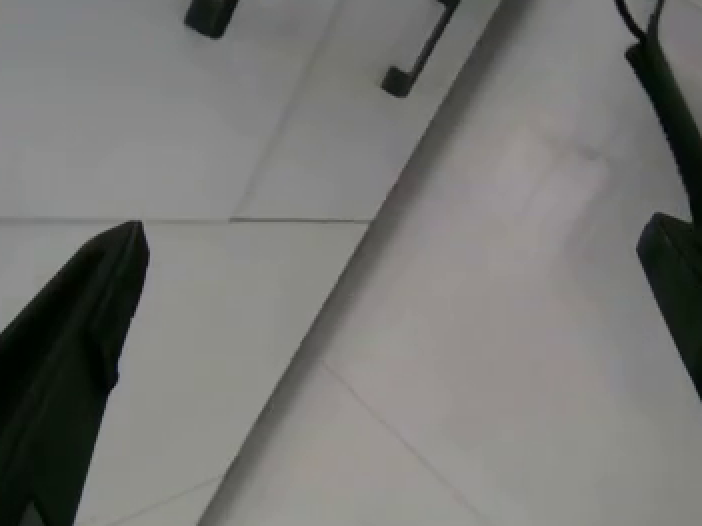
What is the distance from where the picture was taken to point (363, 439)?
833mm

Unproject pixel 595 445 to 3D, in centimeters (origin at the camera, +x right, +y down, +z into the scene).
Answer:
(25.5, 19.1, 68.0)

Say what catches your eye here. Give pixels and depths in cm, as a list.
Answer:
- floor (515, 353): 72.3 cm

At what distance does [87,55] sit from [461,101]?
1.575 feet

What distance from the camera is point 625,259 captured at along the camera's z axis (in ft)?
2.164

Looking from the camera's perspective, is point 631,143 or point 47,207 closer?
point 47,207

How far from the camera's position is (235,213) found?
1.645 feet

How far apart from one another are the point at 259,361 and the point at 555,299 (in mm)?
319

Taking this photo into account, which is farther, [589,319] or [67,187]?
[589,319]

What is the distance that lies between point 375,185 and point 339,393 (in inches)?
13.26

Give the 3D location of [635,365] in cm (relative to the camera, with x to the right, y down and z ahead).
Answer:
(28.6, 10.3, 65.8)

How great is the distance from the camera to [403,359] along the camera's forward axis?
0.797m

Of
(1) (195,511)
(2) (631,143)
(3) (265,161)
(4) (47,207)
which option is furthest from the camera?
(1) (195,511)

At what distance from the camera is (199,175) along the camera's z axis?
1.488ft

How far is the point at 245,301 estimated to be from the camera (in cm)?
58.4

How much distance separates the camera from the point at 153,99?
1.284 ft

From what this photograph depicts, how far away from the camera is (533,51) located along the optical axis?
0.691 metres

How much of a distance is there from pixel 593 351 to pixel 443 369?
0.566 feet
